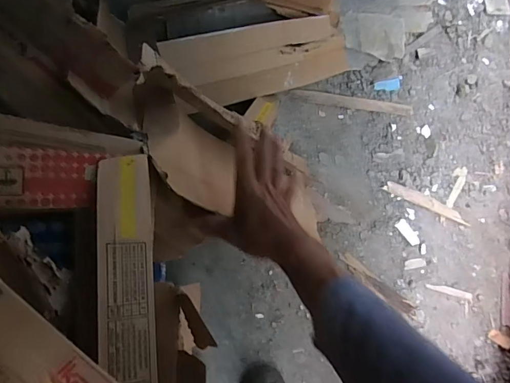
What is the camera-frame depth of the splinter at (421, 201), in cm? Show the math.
Edge pixels: (384, 186), (470, 225)
Actual size across the line of sight ≈ 23.0 cm
Apparent size = √((470 − 384)² + (225 − 186)²) = 94 px
Focal length ≈ 400 px
Distance from the camera = focal length × actual size / apparent size = 400 × 23.0 / 94 = 97.9 cm
